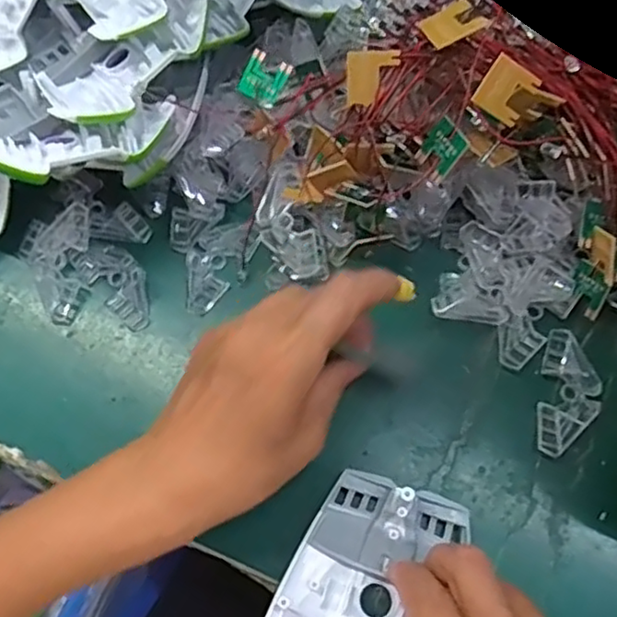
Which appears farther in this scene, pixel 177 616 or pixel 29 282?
pixel 177 616

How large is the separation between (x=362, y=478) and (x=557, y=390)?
0.12 m

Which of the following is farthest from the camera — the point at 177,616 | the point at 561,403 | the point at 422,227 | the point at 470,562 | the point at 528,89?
the point at 177,616

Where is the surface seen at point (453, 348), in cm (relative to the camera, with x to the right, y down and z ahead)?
(8.1, 2.2, 36.3)

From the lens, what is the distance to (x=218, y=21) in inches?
15.17

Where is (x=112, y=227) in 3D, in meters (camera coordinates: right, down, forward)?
(-0.117, -0.049, 0.386)

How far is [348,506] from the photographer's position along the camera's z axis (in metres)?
0.33

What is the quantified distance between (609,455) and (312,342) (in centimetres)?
18.3

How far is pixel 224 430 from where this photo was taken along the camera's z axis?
0.887ft

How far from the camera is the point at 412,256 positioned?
38.3 centimetres

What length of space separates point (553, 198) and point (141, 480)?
256 millimetres

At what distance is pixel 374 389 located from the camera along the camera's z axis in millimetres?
357

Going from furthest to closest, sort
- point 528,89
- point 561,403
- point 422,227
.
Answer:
1. point 422,227
2. point 561,403
3. point 528,89

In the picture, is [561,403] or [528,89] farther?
[561,403]

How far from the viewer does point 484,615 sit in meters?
0.25

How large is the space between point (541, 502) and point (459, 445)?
0.161 feet

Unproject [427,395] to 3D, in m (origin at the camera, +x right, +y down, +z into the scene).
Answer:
(0.066, 0.048, 0.357)

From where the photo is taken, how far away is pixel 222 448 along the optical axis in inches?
10.62

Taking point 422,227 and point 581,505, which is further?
point 422,227

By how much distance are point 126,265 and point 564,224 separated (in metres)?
0.25

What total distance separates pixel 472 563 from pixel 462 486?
7.5 centimetres

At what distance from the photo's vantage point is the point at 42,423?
357 millimetres

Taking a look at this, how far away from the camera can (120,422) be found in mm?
356
